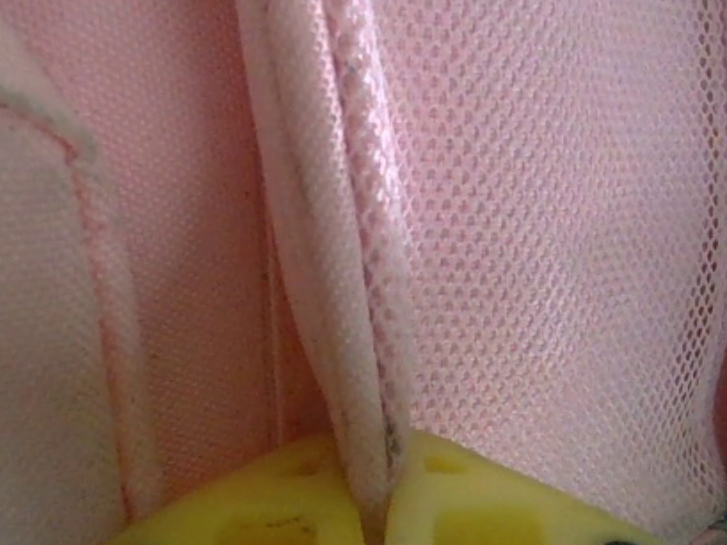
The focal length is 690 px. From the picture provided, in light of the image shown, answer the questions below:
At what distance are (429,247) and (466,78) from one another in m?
0.021

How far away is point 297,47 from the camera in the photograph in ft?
0.220

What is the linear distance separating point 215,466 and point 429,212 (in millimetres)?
43

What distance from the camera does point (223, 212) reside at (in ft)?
0.280

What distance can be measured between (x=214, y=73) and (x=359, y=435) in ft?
0.149

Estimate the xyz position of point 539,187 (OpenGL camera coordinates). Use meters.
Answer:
(0.023, 0.011, -0.091)

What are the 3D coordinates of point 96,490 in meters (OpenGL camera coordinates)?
(-0.032, -0.026, -0.086)

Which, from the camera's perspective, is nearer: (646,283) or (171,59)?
(171,59)

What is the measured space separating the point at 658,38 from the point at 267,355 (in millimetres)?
71

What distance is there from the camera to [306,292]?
0.076 m

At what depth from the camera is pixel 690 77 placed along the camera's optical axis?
0.102 metres

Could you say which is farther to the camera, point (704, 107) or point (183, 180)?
point (704, 107)

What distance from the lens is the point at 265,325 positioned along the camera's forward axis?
0.291 feet

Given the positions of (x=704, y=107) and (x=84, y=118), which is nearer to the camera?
(x=84, y=118)

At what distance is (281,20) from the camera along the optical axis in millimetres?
66

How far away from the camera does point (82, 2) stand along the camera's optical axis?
7.6 cm

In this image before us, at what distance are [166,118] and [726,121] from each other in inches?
3.38

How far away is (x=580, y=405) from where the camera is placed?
10.3cm

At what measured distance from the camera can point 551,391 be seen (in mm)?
99

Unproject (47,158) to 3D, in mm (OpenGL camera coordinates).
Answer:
(-34, 12, -74)
